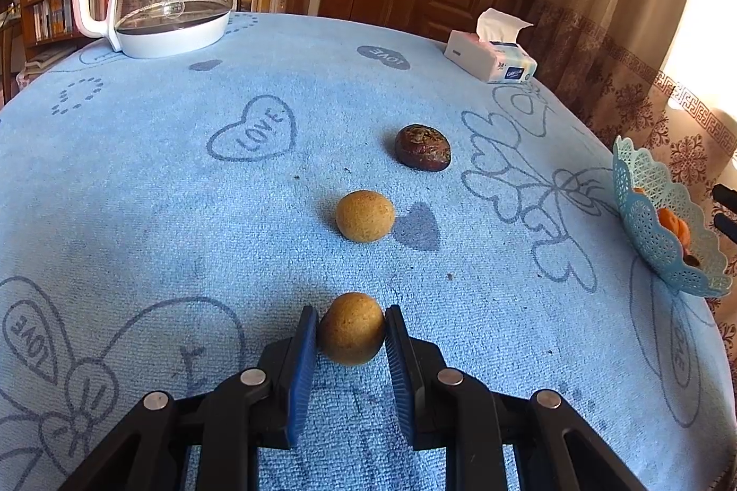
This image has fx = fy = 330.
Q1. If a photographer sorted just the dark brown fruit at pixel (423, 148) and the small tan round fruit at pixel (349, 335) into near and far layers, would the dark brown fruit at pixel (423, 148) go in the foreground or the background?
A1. the background

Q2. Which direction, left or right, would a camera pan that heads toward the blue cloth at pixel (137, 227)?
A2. left

